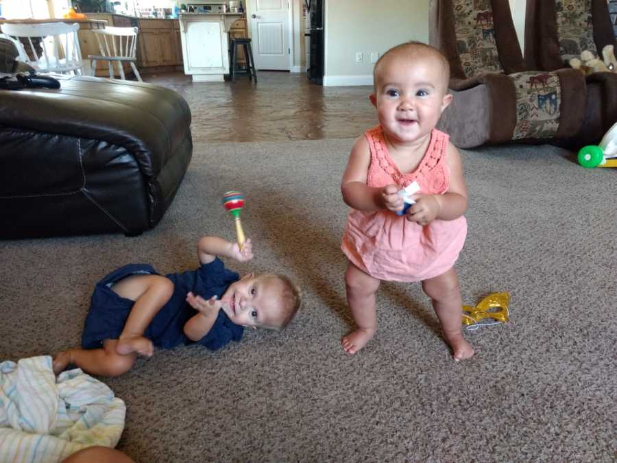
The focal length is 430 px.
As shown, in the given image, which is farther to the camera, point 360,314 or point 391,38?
point 391,38

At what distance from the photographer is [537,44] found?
2.88m

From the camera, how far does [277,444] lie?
29.7 inches

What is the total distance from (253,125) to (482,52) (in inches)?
66.9

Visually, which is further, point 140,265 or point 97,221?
point 97,221

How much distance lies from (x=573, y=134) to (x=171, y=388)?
8.14 ft

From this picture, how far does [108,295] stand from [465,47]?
2.66 metres

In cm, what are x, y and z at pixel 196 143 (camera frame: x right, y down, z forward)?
(-74, -58, 284)

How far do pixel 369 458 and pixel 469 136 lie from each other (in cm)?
217

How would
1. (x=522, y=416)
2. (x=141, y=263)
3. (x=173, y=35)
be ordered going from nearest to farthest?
1. (x=522, y=416)
2. (x=141, y=263)
3. (x=173, y=35)

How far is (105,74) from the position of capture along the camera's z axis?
6.73m

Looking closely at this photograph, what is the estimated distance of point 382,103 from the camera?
79 centimetres

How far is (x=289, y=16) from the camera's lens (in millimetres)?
7359

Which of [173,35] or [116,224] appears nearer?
[116,224]

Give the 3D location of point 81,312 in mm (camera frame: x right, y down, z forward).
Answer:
(-583, 207, 1104)

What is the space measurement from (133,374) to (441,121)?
2489mm

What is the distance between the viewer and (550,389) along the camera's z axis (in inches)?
34.1

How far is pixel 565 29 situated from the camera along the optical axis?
2854 millimetres

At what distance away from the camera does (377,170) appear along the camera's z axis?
0.87m

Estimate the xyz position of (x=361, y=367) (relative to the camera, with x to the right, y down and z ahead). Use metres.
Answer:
(0.11, 0.29, 0.93)

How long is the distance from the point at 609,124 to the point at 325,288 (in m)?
2.13

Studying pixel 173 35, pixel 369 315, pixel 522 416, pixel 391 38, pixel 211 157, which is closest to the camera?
pixel 522 416

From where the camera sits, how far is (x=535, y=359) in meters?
0.95
